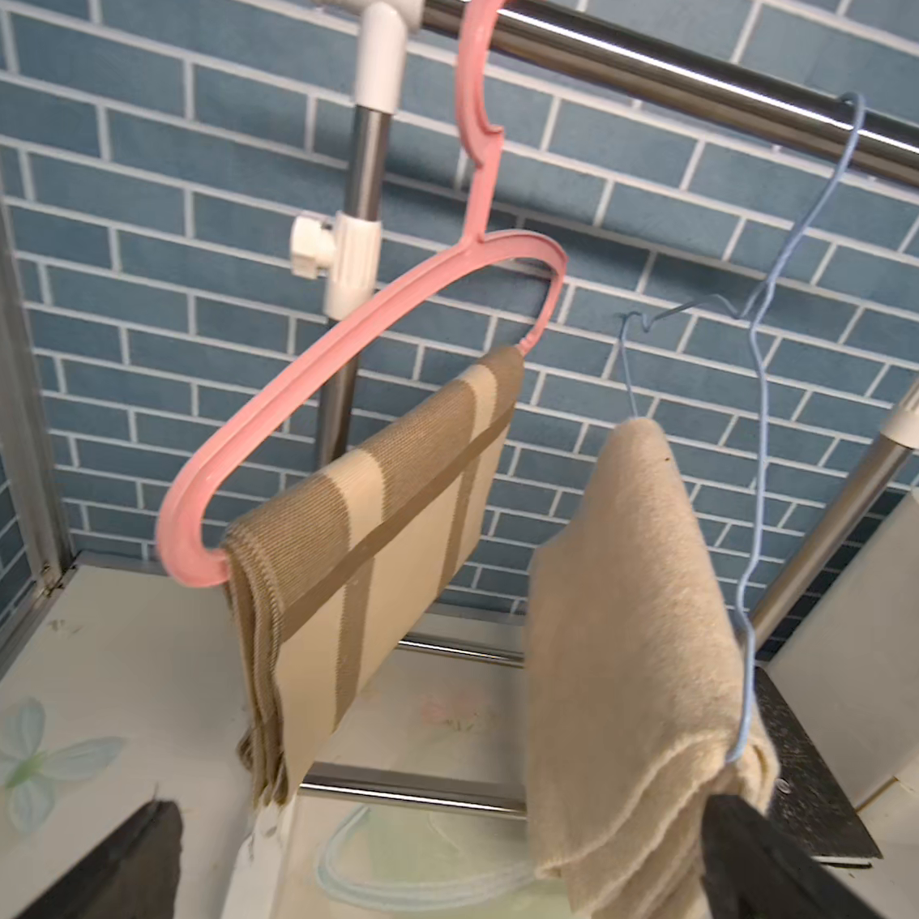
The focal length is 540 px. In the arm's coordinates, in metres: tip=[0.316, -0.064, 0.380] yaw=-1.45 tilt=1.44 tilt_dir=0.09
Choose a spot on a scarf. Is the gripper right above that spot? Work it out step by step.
Scarf: at (381, 559)
Going straight down, the gripper lands: below the picture
Offset right in the picture ~ -0.006 m
Offset up in the picture ~ 0.213 m
Picture right, in the arm's axes = (cos(yaw), sin(yaw)) = (cos(-1.45), sin(-1.45)) = (0.121, -0.993)
Picture up, in the arm's axes = (-sin(yaw), cos(yaw)) = (0.993, 0.121)
Move = offset right * picture right + offset up * picture up = -0.006 * (0.121, -0.993) + 0.213 * (0.993, 0.121) = (0.211, 0.032) m
Goal = tip + move = (0.316, -0.064) + (0.211, 0.032) = (0.527, -0.032) m
Distance to move = sqrt(0.211**2 + 0.032**2) = 0.213 m
Lined up (within 0.02 m)? 0.213 >= 0.02, so no
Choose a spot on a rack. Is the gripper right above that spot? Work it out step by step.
Rack: at (734, 104)
Going straight down, the gripper lands: below the picture
Offset right in the picture ~ 0.116 m
Offset up in the picture ~ 0.268 m
Picture right, in the arm's axes = (cos(yaw), sin(yaw)) = (cos(-1.45), sin(-1.45)) = (0.121, -0.993)
Picture up, in the arm's axes = (-sin(yaw), cos(yaw)) = (0.993, 0.121)
Move = offset right * picture right + offset up * picture up = 0.116 * (0.121, -0.993) + 0.268 * (0.993, 0.121) = (0.280, -0.083) m
Goal = tip + move = (0.316, -0.064) + (0.280, -0.083) = (0.596, -0.147) m
Distance to move = sqrt(0.280**2 + (-0.083)**2) = 0.292 m
Lined up (within 0.02 m)? 0.292 >= 0.02, so no
